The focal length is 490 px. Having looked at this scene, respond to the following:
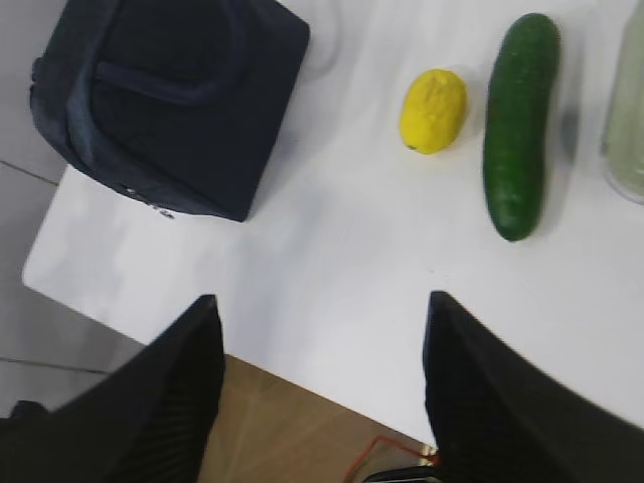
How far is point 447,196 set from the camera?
0.39 metres

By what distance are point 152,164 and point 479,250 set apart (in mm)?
273

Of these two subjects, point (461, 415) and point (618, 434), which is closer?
point (618, 434)

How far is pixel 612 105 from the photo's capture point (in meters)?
0.29

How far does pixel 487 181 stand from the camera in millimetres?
343

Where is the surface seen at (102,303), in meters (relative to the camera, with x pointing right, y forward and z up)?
(-0.272, 0.608, -0.098)

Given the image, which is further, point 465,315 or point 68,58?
point 68,58

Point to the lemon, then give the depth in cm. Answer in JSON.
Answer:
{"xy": [433, 112], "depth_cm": 37.6}

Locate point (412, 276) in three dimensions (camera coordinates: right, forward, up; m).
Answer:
(0.068, 0.380, -0.041)

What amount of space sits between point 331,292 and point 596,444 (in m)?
0.36

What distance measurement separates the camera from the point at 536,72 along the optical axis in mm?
344

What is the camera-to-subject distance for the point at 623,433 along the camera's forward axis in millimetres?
66

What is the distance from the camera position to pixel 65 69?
390 millimetres

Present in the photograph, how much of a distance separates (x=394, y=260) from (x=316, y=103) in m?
0.20

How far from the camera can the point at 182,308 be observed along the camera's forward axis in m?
0.52

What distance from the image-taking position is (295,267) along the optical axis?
17.76 inches

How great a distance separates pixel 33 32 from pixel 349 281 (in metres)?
0.95

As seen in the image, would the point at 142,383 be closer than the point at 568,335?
Yes
